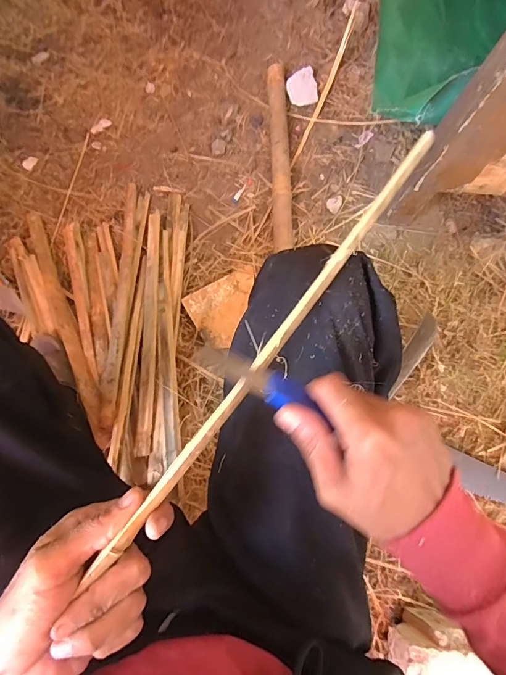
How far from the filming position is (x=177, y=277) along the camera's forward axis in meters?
0.78

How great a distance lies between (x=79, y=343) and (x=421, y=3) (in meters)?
0.86

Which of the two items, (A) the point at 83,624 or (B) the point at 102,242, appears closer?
(A) the point at 83,624

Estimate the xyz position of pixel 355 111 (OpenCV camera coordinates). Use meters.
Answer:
(0.230, -0.506, 0.879)

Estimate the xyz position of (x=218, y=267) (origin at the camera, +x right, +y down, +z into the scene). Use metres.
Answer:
(-0.071, -0.142, 0.796)

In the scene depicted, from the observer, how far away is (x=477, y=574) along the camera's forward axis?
229 millimetres

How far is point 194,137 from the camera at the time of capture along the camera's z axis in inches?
34.64

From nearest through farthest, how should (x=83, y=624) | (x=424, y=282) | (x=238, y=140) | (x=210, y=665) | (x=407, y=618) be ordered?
(x=83, y=624), (x=210, y=665), (x=407, y=618), (x=424, y=282), (x=238, y=140)

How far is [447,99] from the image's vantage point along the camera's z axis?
574 mm

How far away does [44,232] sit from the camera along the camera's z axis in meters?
0.81

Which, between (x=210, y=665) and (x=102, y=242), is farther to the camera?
(x=102, y=242)

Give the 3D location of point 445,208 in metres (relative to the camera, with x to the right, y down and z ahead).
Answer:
(0.425, -0.286, 0.869)

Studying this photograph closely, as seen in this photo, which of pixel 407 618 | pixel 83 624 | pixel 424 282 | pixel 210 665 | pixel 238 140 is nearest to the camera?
pixel 83 624

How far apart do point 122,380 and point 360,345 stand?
465 millimetres

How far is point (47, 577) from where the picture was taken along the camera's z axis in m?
0.21

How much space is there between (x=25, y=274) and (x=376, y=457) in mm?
772

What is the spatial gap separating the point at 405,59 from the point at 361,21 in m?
0.38

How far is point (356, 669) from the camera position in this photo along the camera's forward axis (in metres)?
0.33

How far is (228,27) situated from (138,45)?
0.22m

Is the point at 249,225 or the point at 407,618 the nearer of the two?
the point at 407,618

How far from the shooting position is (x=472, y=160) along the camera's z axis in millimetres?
604

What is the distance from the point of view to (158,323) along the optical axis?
73.0 centimetres

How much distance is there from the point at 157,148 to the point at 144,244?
257 mm
